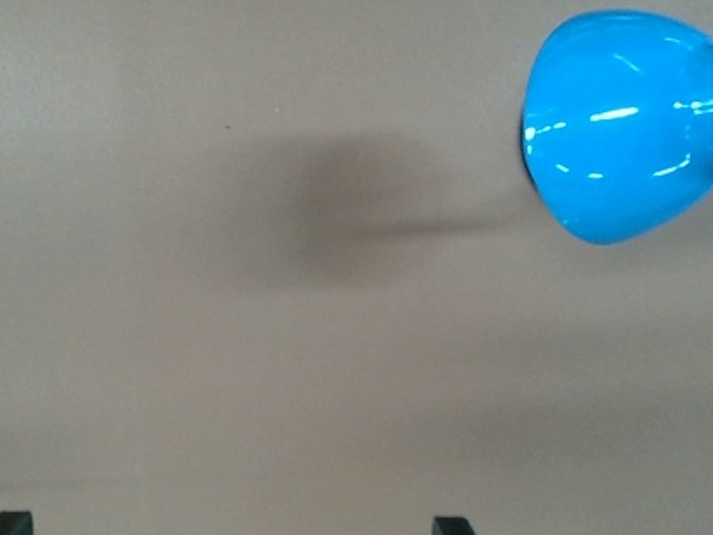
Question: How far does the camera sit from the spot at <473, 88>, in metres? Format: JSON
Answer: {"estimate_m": 0.567}

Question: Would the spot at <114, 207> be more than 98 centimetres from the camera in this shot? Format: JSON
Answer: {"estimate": false}

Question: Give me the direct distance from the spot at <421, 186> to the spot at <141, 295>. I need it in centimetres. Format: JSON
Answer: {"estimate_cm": 25.0}

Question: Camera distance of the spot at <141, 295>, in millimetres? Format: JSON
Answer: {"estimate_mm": 552}

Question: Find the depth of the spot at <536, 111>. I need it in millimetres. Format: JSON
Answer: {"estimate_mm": 347}

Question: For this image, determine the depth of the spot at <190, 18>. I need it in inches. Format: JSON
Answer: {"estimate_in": 20.9}

